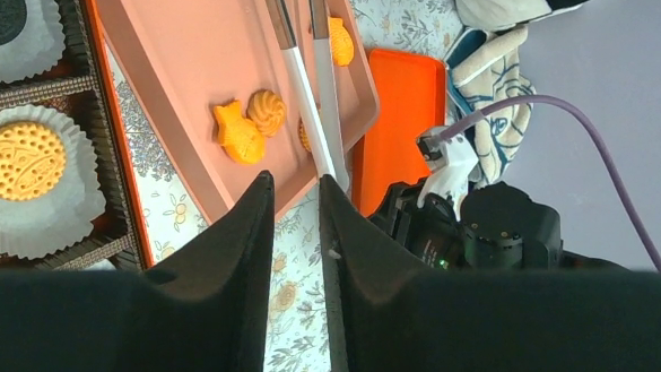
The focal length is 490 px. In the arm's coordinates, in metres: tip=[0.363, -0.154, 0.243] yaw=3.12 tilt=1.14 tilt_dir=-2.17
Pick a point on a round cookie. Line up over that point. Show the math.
Round cookie: pixel (22, 158)
Spot straight below the gripper: (30, 149)
Offset right in the picture: about -0.005 m
Offset up in the picture: about -0.005 m
Picture right, in the arm's axes = (cos(yaw), sin(yaw)) = (cos(3.12), sin(3.12)) = (-1.000, 0.022)
Picture up, in the arm's axes = (-sin(yaw), cos(yaw)) = (-0.022, -1.000)
Move = offset right * picture right + offset up * picture up = -0.005 * (-1.000, 0.022) + (-0.005) * (-0.022, -1.000) = (0.005, 0.005) m
Target = tip + move = (0.363, -0.154) + (0.005, 0.005) = (0.368, -0.149) m
Distance to move = sqrt(0.005^2 + 0.005^2) = 0.007 m
Lined up already (within 0.02 m)? 0.007 < 0.02, so yes
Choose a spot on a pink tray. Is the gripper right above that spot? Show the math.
Pink tray: pixel (188, 28)
Spot straight below the gripper: (30, 149)
Offset right in the picture: about 0.111 m
Offset up in the picture: about 0.086 m
Picture right, in the arm's axes = (cos(yaw), sin(yaw)) = (cos(3.12), sin(3.12)) = (-1.000, 0.022)
Picture up, in the arm's axes = (-sin(yaw), cos(yaw)) = (-0.022, -1.000)
Move = offset right * picture right + offset up * picture up = 0.111 * (-1.000, 0.022) + 0.086 * (-0.022, -1.000) = (-0.113, -0.084) m
Target = tip + move = (0.363, -0.154) + (-0.113, -0.084) = (0.250, -0.238) m
Distance to move = sqrt((-0.113)^2 + (-0.084)^2) = 0.141 m
Lined up (within 0.02 m)? 0.141 >= 0.02, so no
